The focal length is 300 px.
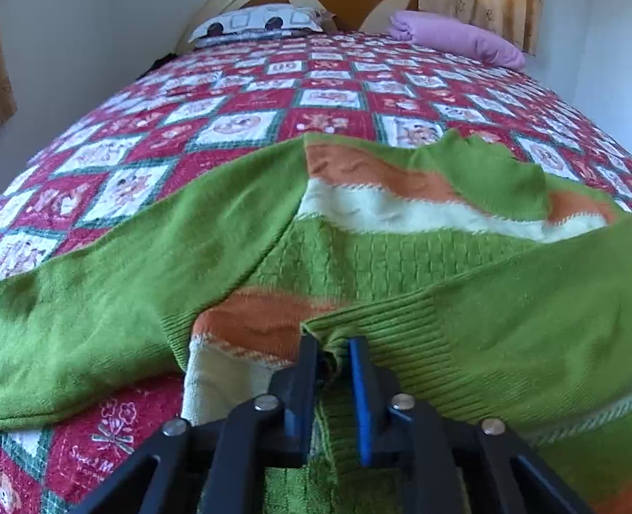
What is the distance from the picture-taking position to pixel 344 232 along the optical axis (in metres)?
0.169

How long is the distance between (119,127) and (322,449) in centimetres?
49.9

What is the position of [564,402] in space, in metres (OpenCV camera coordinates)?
(0.114, 0.066, 0.088)

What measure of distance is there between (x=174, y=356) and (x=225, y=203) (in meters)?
0.112

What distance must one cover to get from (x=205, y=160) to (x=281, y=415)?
0.781ft

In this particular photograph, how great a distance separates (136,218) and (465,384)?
0.749 ft

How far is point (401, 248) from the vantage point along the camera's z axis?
15.7 centimetres

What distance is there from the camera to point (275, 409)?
0.234 feet

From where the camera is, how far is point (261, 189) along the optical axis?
7.89 inches

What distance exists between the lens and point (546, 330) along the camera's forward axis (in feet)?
0.390

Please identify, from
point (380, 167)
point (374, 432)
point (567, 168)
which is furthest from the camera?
point (567, 168)

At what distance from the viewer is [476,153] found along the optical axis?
8.32 inches

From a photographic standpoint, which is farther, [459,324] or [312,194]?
[312,194]

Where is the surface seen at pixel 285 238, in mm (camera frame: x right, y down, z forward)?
(-17, -10, 163)

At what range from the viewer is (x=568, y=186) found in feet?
0.721

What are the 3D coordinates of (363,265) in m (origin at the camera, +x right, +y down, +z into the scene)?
(0.025, 0.004, 0.152)

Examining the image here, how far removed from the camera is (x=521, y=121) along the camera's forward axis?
0.367 meters

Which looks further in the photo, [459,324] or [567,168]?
[567,168]

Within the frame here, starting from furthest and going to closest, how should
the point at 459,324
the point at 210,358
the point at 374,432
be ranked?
the point at 459,324 → the point at 210,358 → the point at 374,432

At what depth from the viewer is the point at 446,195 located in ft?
0.664

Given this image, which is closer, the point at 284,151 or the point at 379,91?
the point at 284,151

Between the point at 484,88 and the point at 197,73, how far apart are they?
25.86 inches

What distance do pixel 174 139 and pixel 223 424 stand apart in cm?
31.4
